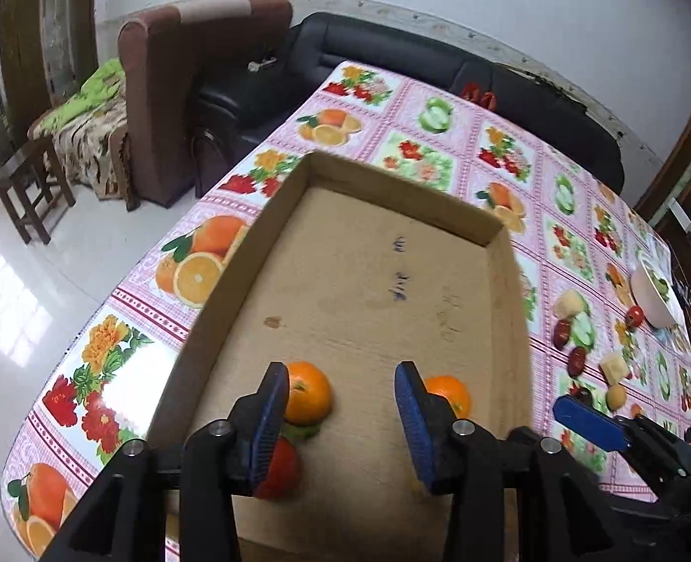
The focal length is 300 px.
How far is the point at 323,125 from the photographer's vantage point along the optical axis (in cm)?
35.3

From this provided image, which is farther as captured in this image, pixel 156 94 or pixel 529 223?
pixel 156 94

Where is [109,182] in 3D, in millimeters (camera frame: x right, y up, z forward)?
(-1211, 519, 1153)

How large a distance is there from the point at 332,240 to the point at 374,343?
94 millimetres

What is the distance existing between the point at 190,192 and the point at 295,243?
4.567 ft

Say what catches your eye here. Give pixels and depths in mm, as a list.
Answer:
- shallow brown cardboard tray (500,235): 271 mm
- leafy orange (307,398): 143 mm

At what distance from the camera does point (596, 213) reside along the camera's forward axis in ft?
1.285

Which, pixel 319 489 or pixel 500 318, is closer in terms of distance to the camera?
pixel 319 489

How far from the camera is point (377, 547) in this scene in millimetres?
122

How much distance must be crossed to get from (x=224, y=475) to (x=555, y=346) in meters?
0.298

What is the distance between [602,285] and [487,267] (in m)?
0.227

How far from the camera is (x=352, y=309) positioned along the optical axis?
21.3 centimetres

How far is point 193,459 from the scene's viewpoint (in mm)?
60

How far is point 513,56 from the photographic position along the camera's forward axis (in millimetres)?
1049

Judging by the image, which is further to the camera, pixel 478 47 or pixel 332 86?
pixel 478 47

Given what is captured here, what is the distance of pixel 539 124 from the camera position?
1071mm

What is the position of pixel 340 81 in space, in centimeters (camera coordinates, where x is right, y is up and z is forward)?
(-0.6, 30.5, 39.3)

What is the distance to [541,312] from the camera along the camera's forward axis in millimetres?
262
